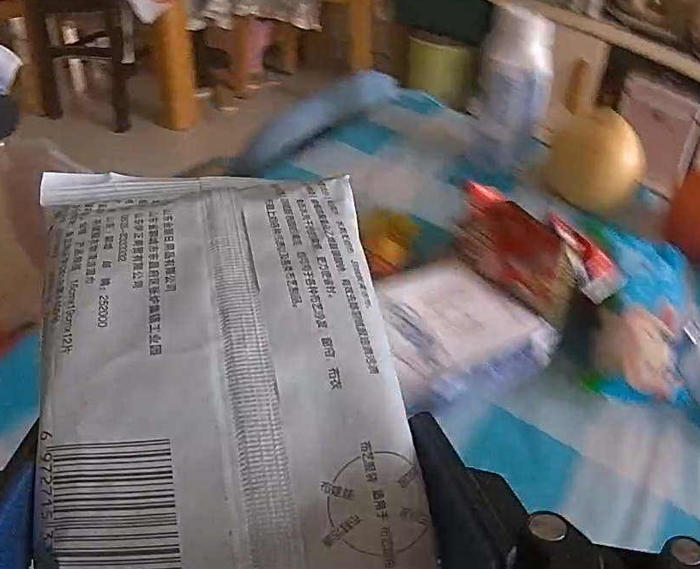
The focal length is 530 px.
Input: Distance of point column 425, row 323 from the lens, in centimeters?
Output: Its depth is about 22.9 centimeters.
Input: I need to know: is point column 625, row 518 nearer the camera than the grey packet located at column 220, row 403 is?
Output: no
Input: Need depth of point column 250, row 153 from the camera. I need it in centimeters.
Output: Somewhere near 41.4 centimeters.
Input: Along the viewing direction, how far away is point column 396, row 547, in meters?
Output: Close to 0.089 meters.
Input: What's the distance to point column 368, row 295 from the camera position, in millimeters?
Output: 122 millimeters or so.
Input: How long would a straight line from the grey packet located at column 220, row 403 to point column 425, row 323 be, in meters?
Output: It comes to 0.144 meters.
